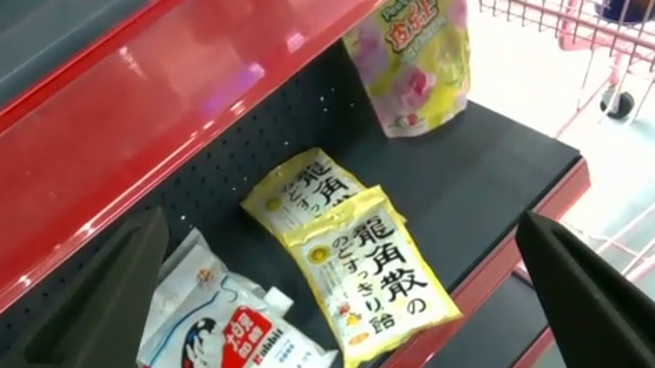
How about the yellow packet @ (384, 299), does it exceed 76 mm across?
yes
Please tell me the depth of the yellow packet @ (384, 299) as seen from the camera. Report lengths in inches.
19.1 in
